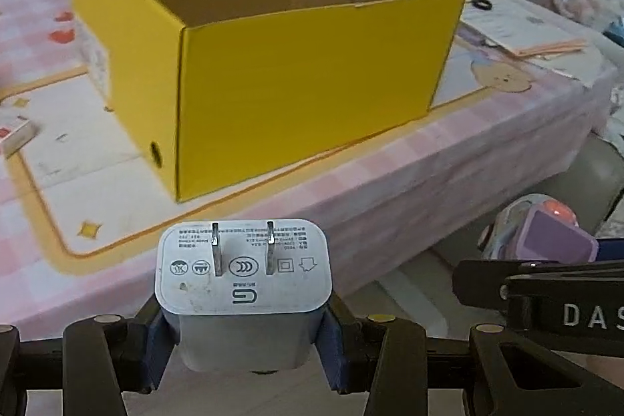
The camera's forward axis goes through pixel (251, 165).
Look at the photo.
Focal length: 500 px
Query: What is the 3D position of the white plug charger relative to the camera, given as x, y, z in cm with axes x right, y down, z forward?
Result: (-0.1, 2.7, 11.4)
